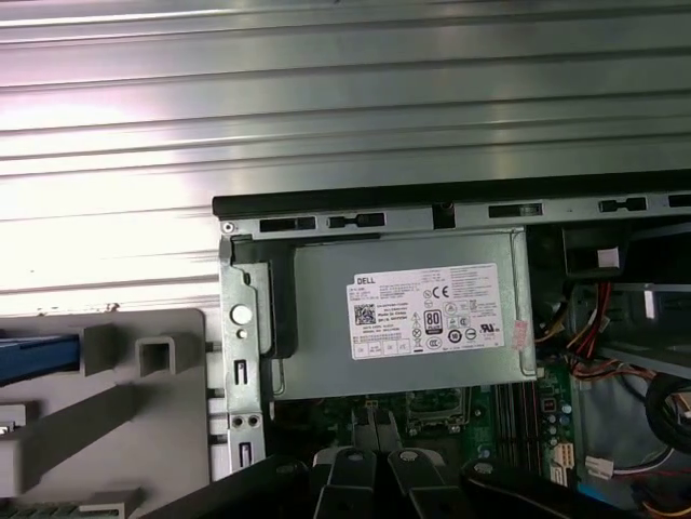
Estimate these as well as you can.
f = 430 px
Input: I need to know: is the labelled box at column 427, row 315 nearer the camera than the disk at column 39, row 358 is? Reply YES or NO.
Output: YES
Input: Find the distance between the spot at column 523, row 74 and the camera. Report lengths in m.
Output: 0.387 metres
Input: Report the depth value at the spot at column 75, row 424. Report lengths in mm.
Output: 278 millimetres
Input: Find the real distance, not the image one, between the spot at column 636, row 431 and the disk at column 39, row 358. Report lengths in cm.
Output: 47.6 centimetres
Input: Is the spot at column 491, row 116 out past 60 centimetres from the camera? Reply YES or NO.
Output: NO
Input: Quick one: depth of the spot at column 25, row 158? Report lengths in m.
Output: 0.376 metres
